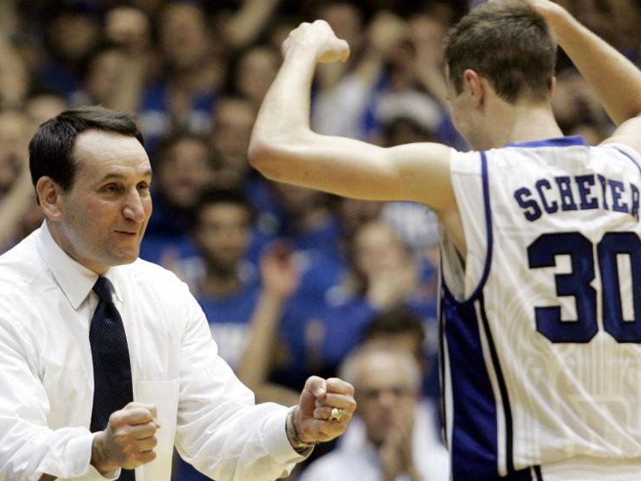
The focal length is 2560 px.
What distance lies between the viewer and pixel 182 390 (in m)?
8.14

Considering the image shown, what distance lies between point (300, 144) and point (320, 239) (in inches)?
385

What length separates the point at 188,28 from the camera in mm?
18268

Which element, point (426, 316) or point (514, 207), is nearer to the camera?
point (514, 207)

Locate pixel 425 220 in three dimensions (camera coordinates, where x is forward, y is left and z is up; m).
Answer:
(17.22, -0.71, 0.13)

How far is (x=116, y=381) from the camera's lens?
764cm

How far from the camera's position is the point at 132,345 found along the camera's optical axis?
25.8 ft

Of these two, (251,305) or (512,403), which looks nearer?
(512,403)

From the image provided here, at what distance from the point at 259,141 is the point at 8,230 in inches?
326

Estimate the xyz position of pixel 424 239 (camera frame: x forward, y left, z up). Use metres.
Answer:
(17.11, -0.70, 0.01)

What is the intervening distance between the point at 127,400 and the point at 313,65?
1.15 meters

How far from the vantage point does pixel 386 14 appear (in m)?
19.7

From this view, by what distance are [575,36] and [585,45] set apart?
46 millimetres

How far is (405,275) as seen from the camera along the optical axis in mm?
15867

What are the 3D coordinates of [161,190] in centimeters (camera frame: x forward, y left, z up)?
(1658, 103, 32)

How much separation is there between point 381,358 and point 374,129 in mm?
5421

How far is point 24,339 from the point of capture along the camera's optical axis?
24.1 feet

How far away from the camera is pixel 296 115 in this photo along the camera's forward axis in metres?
7.23

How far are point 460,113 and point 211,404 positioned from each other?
4.10 ft

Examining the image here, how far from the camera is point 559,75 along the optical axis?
18.9 meters

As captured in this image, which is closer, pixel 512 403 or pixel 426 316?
pixel 512 403
